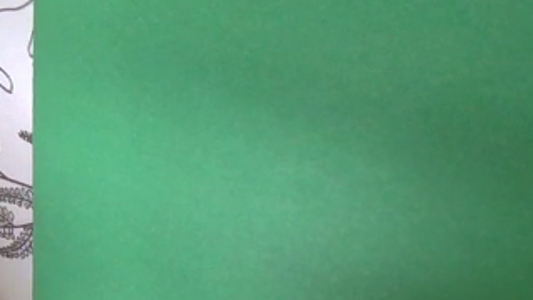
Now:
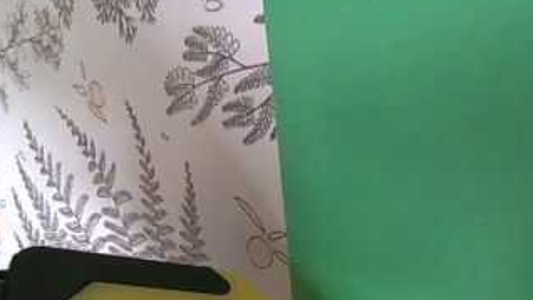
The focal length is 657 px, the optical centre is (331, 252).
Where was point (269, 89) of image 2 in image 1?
[32, 213]
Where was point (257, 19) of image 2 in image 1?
[23, 134]
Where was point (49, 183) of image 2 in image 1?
out of view
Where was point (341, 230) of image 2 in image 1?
out of view
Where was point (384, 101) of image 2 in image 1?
[171, 294]
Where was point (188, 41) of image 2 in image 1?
out of view
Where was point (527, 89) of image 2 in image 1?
out of view
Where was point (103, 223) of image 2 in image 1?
out of view
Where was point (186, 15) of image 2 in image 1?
out of view
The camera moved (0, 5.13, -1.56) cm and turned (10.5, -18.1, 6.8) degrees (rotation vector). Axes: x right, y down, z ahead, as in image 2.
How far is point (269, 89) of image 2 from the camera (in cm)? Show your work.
Match in image 1: (32, 213)
Lens distortion: small
With the camera's turn undone = (32, 213) rotated by (-10.5, 18.1, -6.8) degrees = (261, 354)
Disparity in y = 354 - 89 = 265 px
Pixels from centre = 354 - 252 = 102 px
Depth = (focal length · move down - pixels from centre · move ahead) / disparity = (657 · 5.13 - 102 · (-1.56)) / 265 = (3370.41 - (-159.12)) / 265 = 3529.53 / 265 = 13.3 cm
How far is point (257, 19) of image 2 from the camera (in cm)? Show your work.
Match in image 1: (23, 134)
Lens distortion: small
With the camera's turn undone = (23, 134) rotated by (-10.5, 18.1, -6.8) degrees = (249, 283)
Disparity in y = 283 - 19 = 264 px
Pixels from centre = 283 - 252 = 31 px
Depth = (focal length · move down - pixels from centre · move ahead) / disparity = (657 · 5.13 - 31 · (-1.56)) / 264 = (3370.41 - (-48.36)) / 264 = 3418.77 / 264 = 12.9 cm
